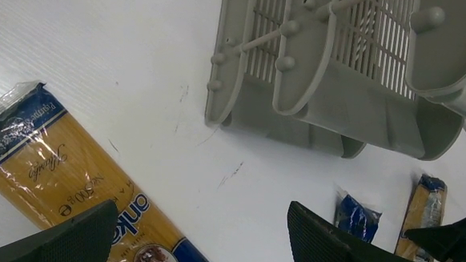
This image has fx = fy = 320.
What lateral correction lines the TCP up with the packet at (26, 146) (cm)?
13.6 centimetres to the left.
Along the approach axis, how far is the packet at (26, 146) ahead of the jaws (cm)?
8.1 centimetres.
